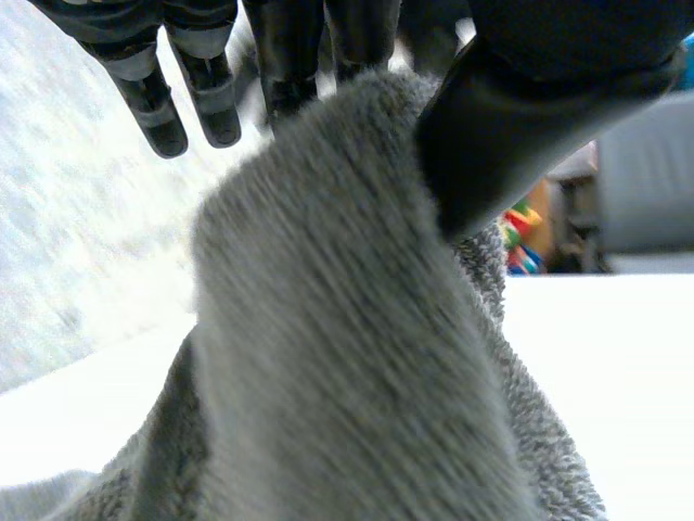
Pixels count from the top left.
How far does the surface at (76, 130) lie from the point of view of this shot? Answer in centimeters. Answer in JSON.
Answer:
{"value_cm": 64.8}
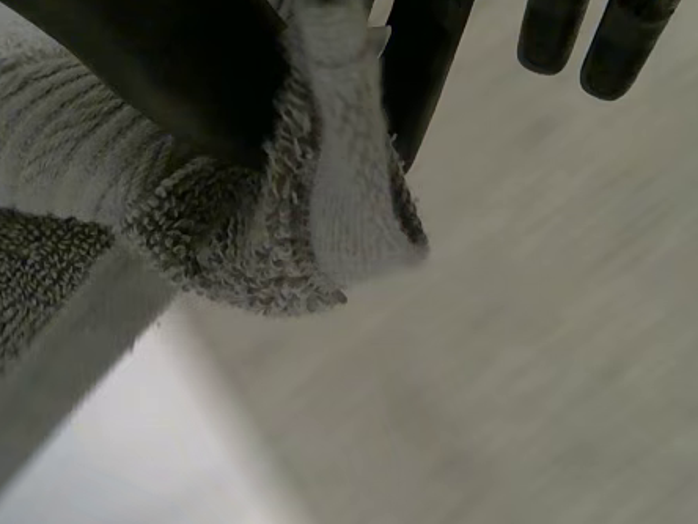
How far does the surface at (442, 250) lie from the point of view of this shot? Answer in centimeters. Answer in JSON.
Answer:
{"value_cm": 54.6}
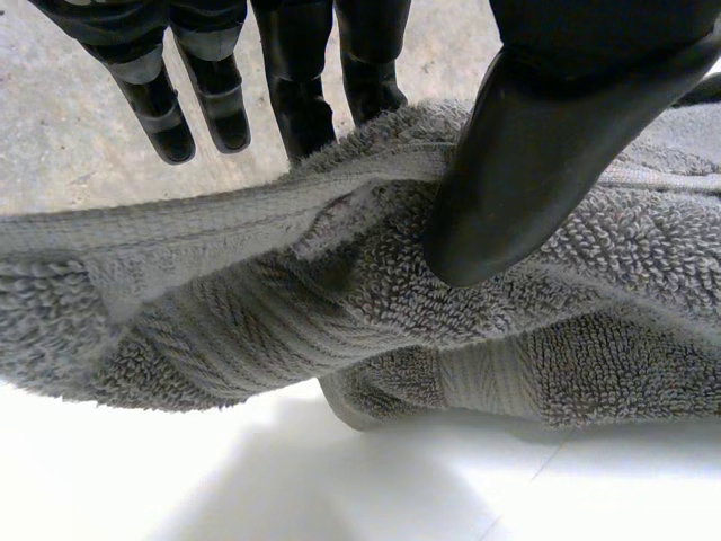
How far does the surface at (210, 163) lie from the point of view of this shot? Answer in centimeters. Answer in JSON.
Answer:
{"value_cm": 60.0}
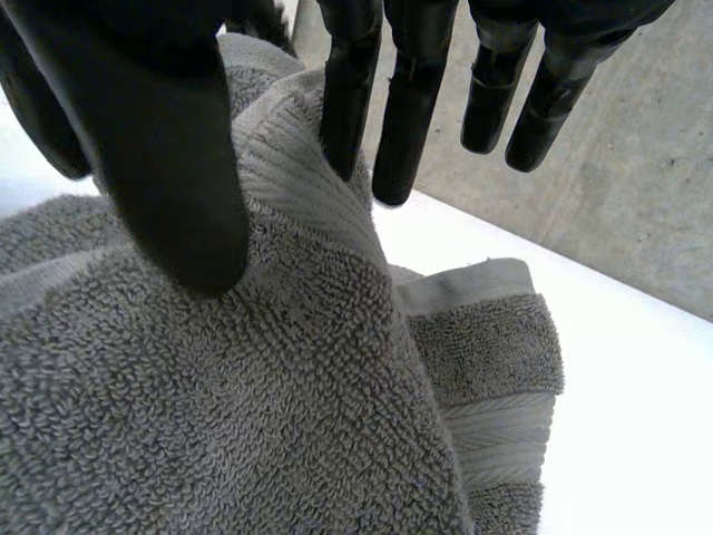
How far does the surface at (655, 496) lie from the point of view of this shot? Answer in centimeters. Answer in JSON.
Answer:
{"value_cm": 24.2}
